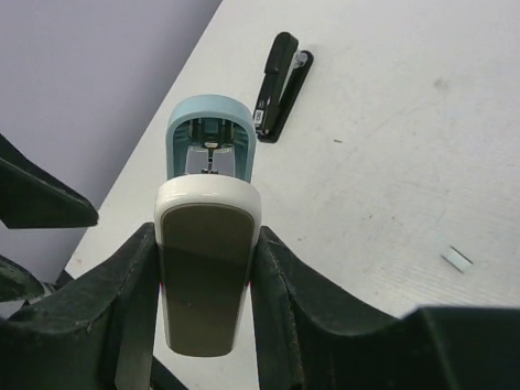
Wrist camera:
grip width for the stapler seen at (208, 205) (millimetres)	28
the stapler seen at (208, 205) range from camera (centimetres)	11
